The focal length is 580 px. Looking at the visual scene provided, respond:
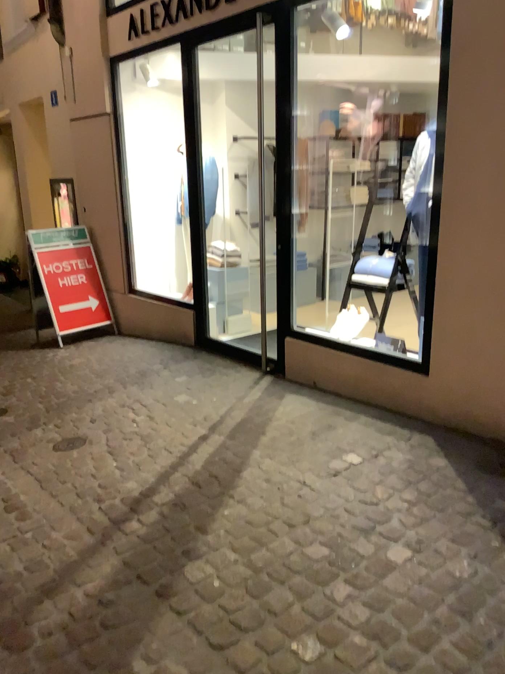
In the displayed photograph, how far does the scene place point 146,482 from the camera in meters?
2.87

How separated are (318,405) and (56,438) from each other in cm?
163

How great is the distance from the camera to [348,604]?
1.93 m

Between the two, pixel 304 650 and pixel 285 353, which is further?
pixel 285 353

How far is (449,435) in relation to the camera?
10.3ft

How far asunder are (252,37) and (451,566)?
3.35 m

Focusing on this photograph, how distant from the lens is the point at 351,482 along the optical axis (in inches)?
108

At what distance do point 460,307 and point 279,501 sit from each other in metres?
1.40

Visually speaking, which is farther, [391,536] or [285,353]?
[285,353]

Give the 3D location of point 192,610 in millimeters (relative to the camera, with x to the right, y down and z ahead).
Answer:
(-200, 913, 1948)

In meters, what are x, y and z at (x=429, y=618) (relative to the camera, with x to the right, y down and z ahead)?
(0.56, 0.89, 1.84)

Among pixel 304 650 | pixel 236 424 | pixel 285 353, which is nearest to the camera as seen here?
pixel 304 650

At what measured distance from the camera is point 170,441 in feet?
11.0

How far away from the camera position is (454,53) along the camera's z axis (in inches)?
111

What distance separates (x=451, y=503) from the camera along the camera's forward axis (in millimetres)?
2486

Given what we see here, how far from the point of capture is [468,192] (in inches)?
115

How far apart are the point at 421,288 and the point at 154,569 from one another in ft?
8.04

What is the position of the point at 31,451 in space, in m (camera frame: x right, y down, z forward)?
(-1.27, 0.66, 3.33)

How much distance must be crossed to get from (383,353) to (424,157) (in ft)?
4.05

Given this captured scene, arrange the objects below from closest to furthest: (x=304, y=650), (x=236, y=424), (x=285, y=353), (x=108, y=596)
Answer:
(x=304, y=650), (x=108, y=596), (x=236, y=424), (x=285, y=353)

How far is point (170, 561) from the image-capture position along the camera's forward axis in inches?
87.6

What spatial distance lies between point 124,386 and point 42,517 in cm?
182

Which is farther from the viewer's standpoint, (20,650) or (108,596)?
(108,596)
